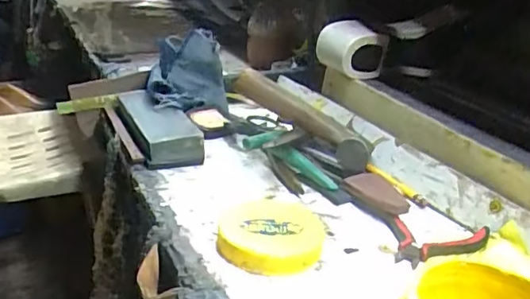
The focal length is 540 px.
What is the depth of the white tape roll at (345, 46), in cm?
71.6
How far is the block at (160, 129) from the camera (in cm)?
64.7
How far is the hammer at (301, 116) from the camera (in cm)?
59.0
